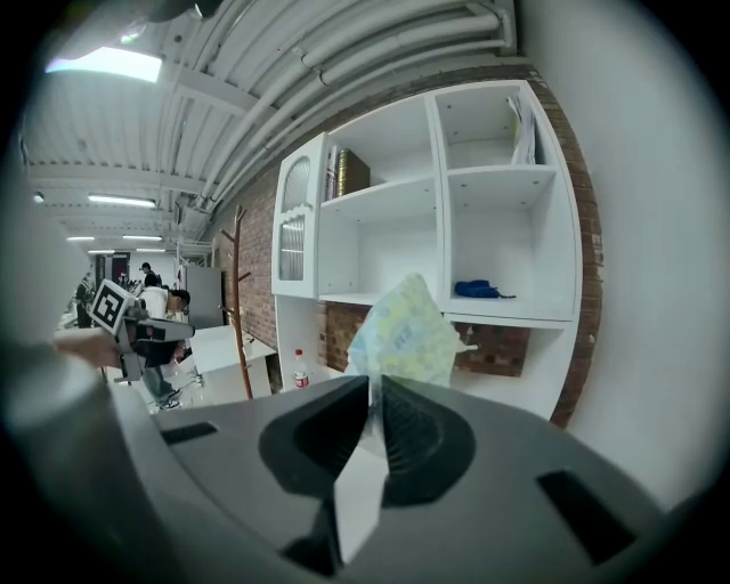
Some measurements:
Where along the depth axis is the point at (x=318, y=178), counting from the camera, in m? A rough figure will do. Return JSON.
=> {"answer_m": 0.54}
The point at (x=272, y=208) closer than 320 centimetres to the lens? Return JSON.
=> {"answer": true}
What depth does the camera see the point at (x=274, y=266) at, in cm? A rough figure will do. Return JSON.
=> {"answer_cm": 70}
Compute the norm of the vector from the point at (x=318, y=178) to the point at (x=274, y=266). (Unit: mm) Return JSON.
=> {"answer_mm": 408}
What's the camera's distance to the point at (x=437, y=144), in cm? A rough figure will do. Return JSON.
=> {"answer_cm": 34}
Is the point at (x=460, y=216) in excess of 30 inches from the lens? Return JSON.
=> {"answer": false}
